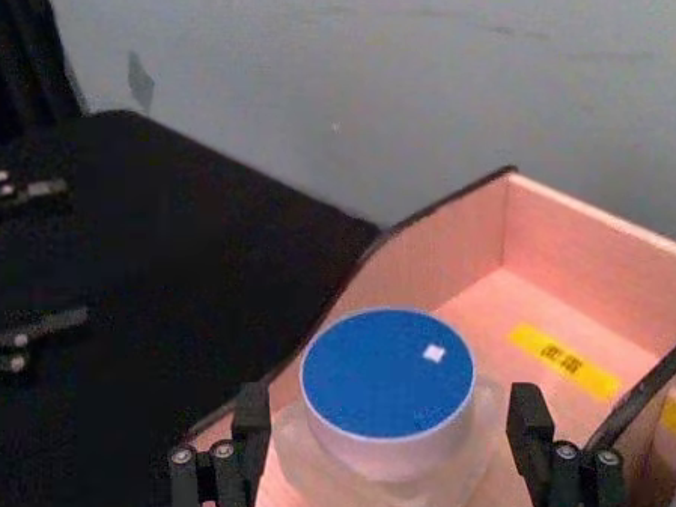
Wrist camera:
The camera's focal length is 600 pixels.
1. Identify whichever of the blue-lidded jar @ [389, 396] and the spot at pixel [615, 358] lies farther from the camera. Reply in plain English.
As for the blue-lidded jar @ [389, 396] and the spot at pixel [615, 358], the farther away is the spot at pixel [615, 358].
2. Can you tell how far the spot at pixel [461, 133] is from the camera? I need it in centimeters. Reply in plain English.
Along the camera's viewing axis, the spot at pixel [461, 133] is 37.5 cm out.
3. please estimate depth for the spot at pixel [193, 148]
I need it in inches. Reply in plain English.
The spot at pixel [193, 148] appears at a camera distance of 25.1 in.
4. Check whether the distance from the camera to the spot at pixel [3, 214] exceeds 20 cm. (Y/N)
Y
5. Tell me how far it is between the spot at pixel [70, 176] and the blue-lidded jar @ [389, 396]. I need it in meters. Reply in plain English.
Taking depth into account, the spot at pixel [70, 176] and the blue-lidded jar @ [389, 396] are 0.555 m apart.
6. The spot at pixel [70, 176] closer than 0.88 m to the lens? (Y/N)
Y
